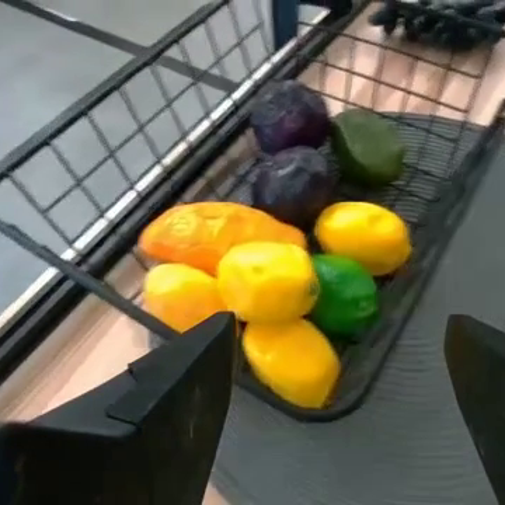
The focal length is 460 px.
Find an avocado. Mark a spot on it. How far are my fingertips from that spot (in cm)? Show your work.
Where the fingertips would meet: pixel (350, 336), depth ≈ 11.0 cm
Avocado: pixel (369, 146), depth ≈ 37.3 cm
Ahead = object depth - fingertip depth = 37.3 - 11.0 = 26.3 cm
Right of the fingertips ≈ 4.0 cm
Down from the fingertips ≈ -11.0 cm
Distance = √(ahead² + right² + down²) = √(26.3² + 4.0² + (-11.0)²) = 28.8 cm
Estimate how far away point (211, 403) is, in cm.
8.6
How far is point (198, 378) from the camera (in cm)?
7.8
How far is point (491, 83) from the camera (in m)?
0.453
